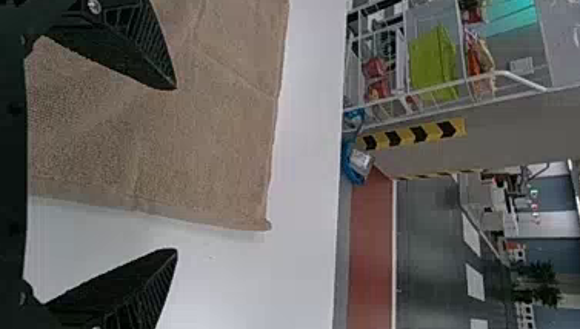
larger camera distance pixel 476,314 or the dark plant near 542,289 - the dark plant near 542,289
viewer distance to pixel 366,223 - 2.60 meters
pixel 343,275 z distance from camera - 2.19 meters
range to pixel 113,243 - 0.28 meters
